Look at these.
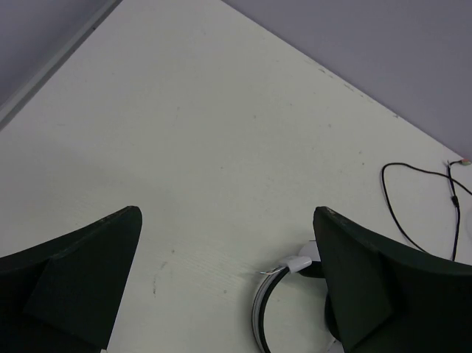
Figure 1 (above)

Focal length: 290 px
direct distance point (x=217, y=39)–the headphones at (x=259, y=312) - 50.0 cm
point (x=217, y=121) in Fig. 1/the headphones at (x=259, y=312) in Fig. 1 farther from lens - point (x=217, y=121) in Fig. 1
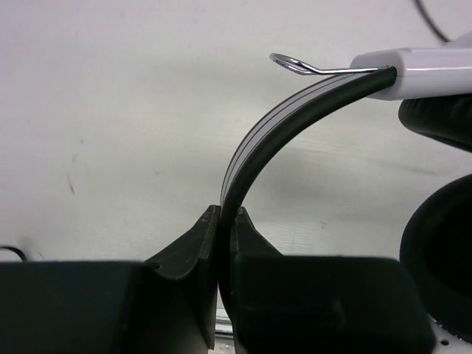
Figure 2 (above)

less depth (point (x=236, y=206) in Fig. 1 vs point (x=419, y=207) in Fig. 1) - point (x=236, y=206) in Fig. 1
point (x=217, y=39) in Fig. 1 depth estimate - 56.8 cm
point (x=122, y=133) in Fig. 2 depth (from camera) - 33.7 cm
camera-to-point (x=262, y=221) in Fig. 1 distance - 46.5 cm
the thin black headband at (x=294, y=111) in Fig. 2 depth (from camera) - 11.4 cm
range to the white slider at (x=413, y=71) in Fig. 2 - 10.6 cm
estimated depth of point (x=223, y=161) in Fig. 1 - 47.7 cm
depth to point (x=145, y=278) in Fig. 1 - 37.1 cm
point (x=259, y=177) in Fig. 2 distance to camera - 35.4 cm
